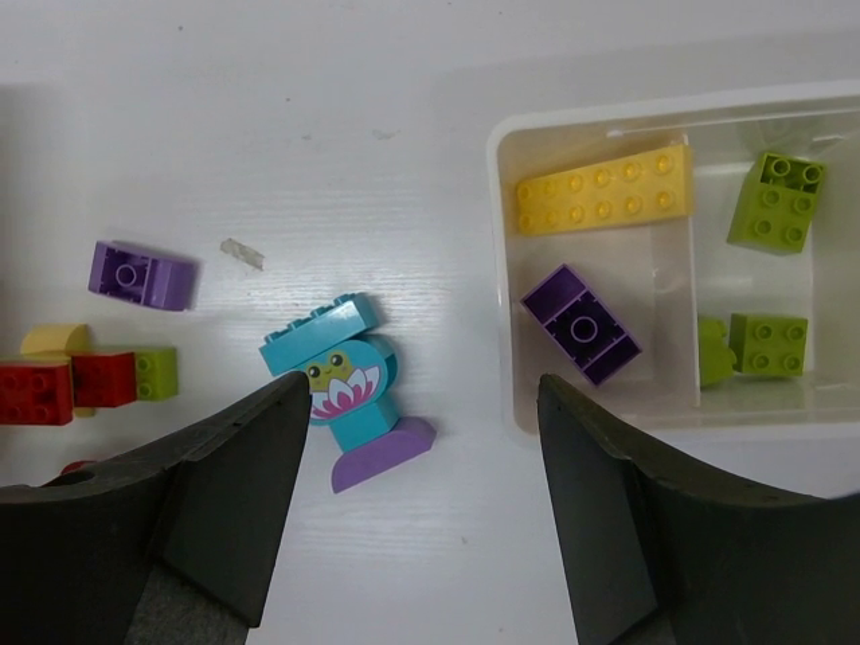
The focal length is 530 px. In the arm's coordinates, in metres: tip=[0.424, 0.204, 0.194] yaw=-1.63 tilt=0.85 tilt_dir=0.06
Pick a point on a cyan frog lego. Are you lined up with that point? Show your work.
Cyan frog lego: pixel (336, 371)
Where the gripper would land, going straight down: (472, 341)
Offset right in the picture ≈ -0.073 m
Offset up in the picture ≈ -0.015 m
Picture right, in the arm's axes = (cos(yaw), sin(yaw)) = (cos(-1.63), sin(-1.63)) = (-0.059, -0.998)
Picture up, in the arm's axes = (-sin(yaw), cos(yaw)) = (0.998, -0.059)
Move = offset right · picture right + offset up · picture up = -0.073 · (-0.059, -0.998) + (-0.015) · (0.998, -0.059) = (-0.011, 0.074) m
Goal = tip + move = (0.424, 0.204) + (-0.011, 0.074) = (0.413, 0.278) m
Length of the move = √((-0.011)² + 0.074²) = 0.075 m
Lined up (within 0.02 m)? 0.075 ≥ 0.02, so no
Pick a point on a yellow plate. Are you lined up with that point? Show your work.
Yellow plate: pixel (604, 188)
Where the gripper would land, going straight down: (472, 341)
Offset right in the picture ≈ 0.069 m
Offset up in the picture ≈ 0.081 m
Picture right, in the arm's axes = (cos(yaw), sin(yaw)) = (cos(-1.63), sin(-1.63)) = (-0.059, -0.998)
Picture up, in the arm's axes = (-sin(yaw), cos(yaw)) = (0.998, -0.059)
Move = offset right · picture right + offset up · picture up = 0.069 · (-0.059, -0.998) + 0.081 · (0.998, -0.059) = (0.077, -0.074) m
Goal = tip + move = (0.424, 0.204) + (0.077, -0.074) = (0.501, 0.130) m
Length of the move = √(0.077² + (-0.074)²) = 0.107 m
Lined up (within 0.02 m)? 0.107 ≥ 0.02, so no
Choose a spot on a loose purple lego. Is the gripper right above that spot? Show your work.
Loose purple lego: pixel (141, 276)
Where the gripper would land, going straight down: (472, 341)
Offset right in the picture ≈ -0.202 m
Offset up in the picture ≈ 0.039 m
Picture right, in the arm's axes = (cos(yaw), sin(yaw)) = (cos(-1.63), sin(-1.63)) = (-0.059, -0.998)
Picture up, in the arm's axes = (-sin(yaw), cos(yaw)) = (0.998, -0.059)
Move = offset right · picture right + offset up · picture up = -0.202 · (-0.059, -0.998) + 0.039 · (0.998, -0.059) = (0.051, 0.199) m
Goal = tip + move = (0.424, 0.204) + (0.051, 0.199) = (0.475, 0.403) m
Length of the move = √(0.051² + 0.199²) = 0.205 m
Lined up (within 0.02 m)? 0.205 ≥ 0.02, so no
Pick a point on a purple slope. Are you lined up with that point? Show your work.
Purple slope: pixel (383, 453)
Where the gripper would land, going straight down: (472, 341)
Offset right in the picture ≈ -0.046 m
Offset up in the picture ≈ -0.062 m
Picture right, in the arm's axes = (cos(yaw), sin(yaw)) = (cos(-1.63), sin(-1.63)) = (-0.059, -0.998)
Picture up, in the arm's axes = (-sin(yaw), cos(yaw)) = (0.998, -0.059)
Move = offset right · picture right + offset up · picture up = -0.046 · (-0.059, -0.998) + (-0.062) · (0.998, -0.059) = (-0.059, 0.050) m
Goal = tip + move = (0.424, 0.204) + (-0.059, 0.050) = (0.365, 0.254) m
Length of the move = √((-0.059)² + 0.050²) = 0.077 m
Lined up (within 0.02 m)? 0.077 ≥ 0.02, so no
